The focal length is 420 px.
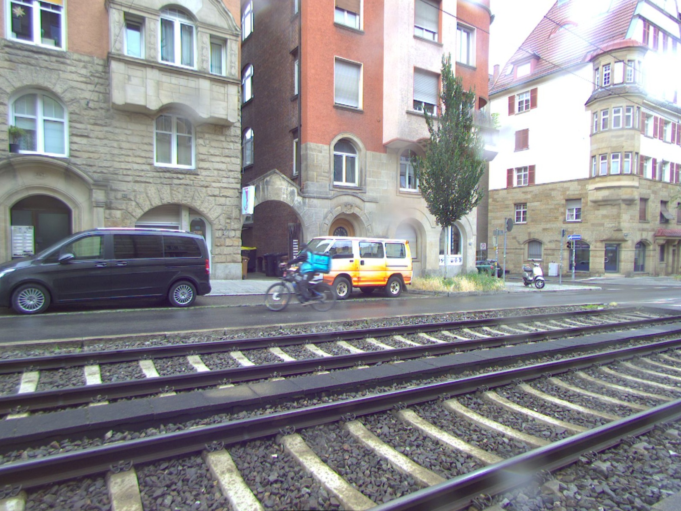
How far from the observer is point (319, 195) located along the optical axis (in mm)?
18204

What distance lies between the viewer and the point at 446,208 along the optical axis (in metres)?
17.4

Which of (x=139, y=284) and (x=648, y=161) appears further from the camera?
(x=648, y=161)

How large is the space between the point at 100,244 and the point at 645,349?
11.2m

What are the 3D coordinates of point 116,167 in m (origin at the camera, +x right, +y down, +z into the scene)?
(-7.50, -2.81, 13.63)

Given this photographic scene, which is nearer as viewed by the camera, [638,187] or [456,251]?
[456,251]

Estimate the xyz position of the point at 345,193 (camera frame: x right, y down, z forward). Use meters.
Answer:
(0.19, -2.70, 18.92)

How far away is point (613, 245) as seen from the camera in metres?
34.4

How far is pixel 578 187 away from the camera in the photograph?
115ft

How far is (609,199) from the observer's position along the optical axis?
33.3 meters

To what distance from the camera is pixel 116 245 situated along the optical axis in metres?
9.57

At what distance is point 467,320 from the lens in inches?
376

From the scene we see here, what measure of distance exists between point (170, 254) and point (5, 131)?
7.17 meters

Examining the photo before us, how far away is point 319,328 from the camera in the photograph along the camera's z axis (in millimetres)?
8025

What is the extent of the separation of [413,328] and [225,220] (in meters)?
9.68

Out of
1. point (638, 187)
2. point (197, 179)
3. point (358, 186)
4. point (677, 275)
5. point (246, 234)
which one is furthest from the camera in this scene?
point (638, 187)

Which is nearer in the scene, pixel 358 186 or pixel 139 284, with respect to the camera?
pixel 139 284

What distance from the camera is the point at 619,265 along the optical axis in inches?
1337

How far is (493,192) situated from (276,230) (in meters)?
28.4

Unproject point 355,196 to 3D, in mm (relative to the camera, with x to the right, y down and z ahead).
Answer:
(633, -2616, 19258)

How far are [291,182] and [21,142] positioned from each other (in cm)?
931

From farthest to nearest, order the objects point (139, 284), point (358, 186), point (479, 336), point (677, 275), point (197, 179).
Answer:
point (677, 275) > point (358, 186) > point (197, 179) > point (139, 284) > point (479, 336)

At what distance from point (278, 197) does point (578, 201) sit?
1122 inches
